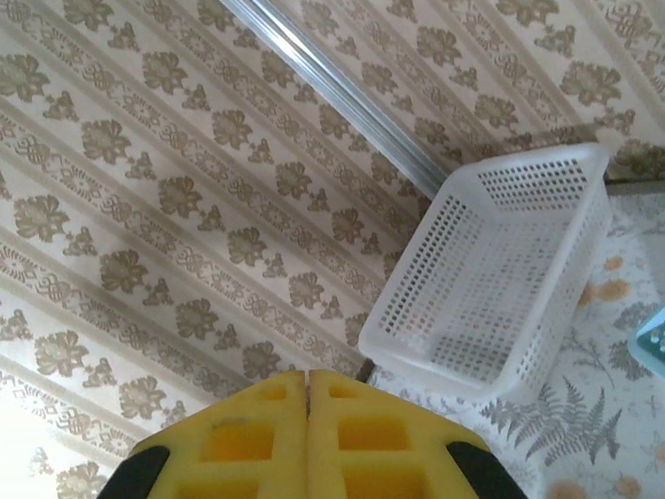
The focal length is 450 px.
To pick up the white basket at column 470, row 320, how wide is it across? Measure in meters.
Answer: about 0.246 meters
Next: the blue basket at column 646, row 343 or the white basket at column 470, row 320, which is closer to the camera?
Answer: the blue basket
